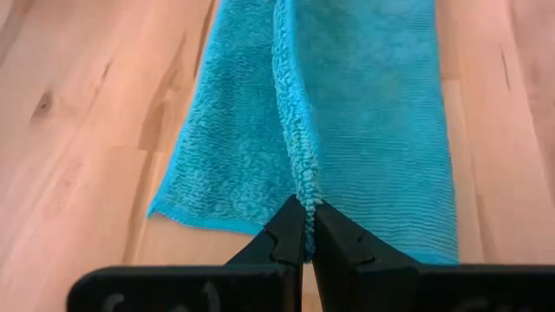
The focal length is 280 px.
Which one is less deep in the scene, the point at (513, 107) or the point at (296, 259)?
point at (296, 259)
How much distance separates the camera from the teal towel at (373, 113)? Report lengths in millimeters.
166
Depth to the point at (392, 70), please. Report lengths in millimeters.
177
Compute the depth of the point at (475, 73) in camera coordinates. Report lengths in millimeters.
189
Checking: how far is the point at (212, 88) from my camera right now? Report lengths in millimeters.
163
